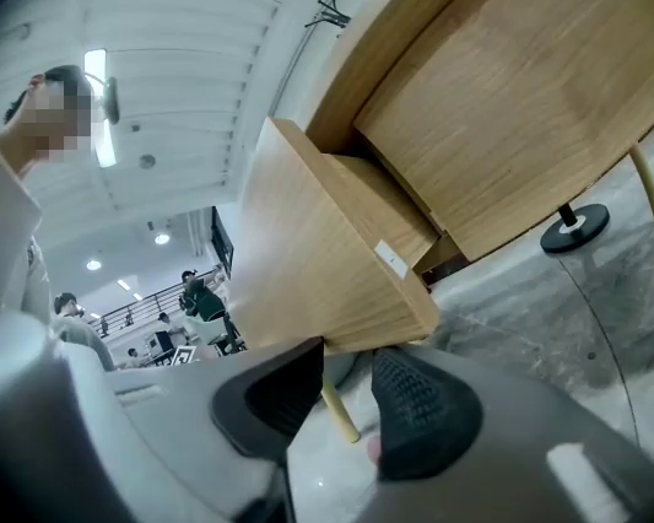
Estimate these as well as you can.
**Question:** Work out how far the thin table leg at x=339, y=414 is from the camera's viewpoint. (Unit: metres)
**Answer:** 0.321 m

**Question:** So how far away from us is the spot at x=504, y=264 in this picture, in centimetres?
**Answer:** 55.1 cm

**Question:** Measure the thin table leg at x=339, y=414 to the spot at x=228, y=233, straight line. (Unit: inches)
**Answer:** 174.6 in

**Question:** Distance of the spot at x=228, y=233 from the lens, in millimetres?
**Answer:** 4018 mm

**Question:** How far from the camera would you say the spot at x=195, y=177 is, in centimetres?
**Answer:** 251.1 cm

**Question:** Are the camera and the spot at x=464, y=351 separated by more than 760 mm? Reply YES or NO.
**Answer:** NO

